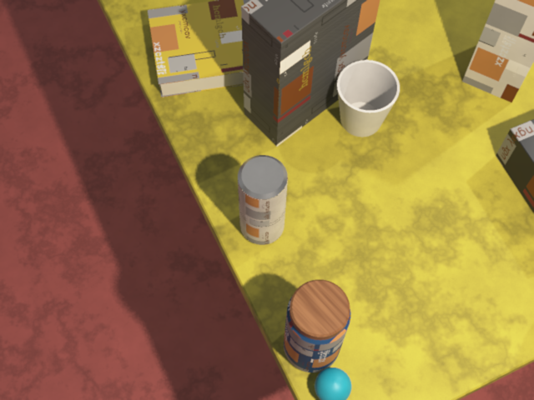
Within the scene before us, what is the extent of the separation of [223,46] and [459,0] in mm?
343

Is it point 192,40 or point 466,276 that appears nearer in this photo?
point 466,276

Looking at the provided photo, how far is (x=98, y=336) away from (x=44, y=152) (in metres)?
0.461

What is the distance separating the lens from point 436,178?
39.30 inches

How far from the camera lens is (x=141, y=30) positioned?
3.581 ft

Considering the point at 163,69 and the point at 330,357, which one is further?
the point at 163,69

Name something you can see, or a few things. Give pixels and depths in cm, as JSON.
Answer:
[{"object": "box", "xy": [299, 57], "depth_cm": 87.5}, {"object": "book", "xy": [198, 46], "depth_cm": 104.4}]

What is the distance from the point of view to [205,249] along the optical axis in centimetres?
174.3

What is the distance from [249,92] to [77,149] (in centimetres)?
96.9

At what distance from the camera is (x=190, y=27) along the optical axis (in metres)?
1.057

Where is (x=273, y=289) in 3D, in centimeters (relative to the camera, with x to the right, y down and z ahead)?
(0.7, 10.4, 93.4)

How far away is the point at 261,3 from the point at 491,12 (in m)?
0.281

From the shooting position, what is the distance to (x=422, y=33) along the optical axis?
3.589 ft

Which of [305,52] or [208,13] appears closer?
[305,52]

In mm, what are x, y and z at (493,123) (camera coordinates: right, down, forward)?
(292, -98, 1033)

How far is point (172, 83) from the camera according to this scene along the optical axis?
3.363ft

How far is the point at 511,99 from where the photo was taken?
1042 millimetres

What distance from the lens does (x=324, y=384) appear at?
2.787 ft
